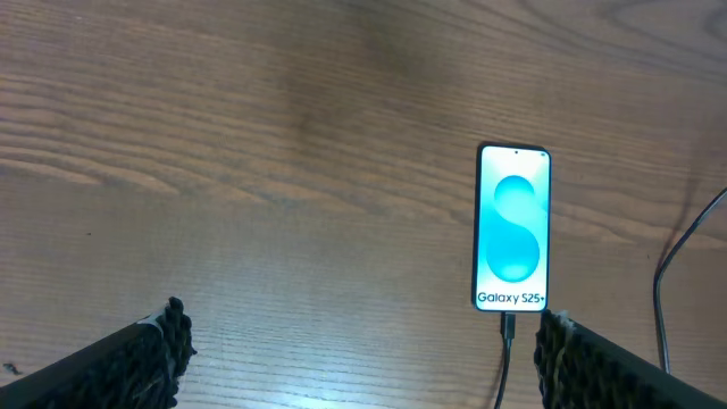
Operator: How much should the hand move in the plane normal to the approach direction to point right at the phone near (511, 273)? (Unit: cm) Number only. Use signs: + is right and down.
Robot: [+13.8, +14.0]
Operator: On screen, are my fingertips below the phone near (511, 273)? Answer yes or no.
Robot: Yes
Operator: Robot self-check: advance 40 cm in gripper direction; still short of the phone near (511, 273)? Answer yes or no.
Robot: No
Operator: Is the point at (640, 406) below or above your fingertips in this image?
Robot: Below
